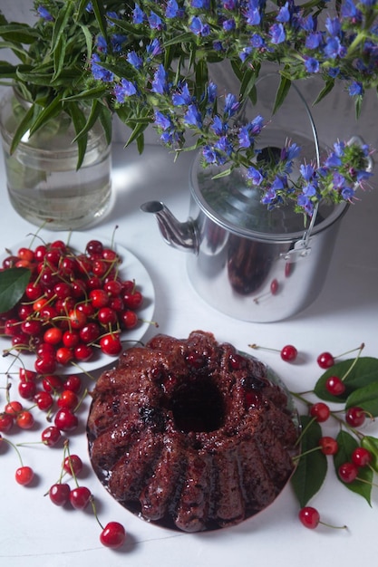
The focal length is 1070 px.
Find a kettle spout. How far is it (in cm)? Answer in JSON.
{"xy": [173, 227], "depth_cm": 120.2}
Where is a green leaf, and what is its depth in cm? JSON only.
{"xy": [309, 463], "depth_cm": 112.7}
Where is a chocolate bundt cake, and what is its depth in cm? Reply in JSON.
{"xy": [190, 434], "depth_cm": 104.8}
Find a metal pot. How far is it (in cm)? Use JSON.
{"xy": [248, 248], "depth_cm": 115.9}
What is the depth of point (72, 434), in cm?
115.3
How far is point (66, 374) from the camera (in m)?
1.178
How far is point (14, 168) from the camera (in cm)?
128.1
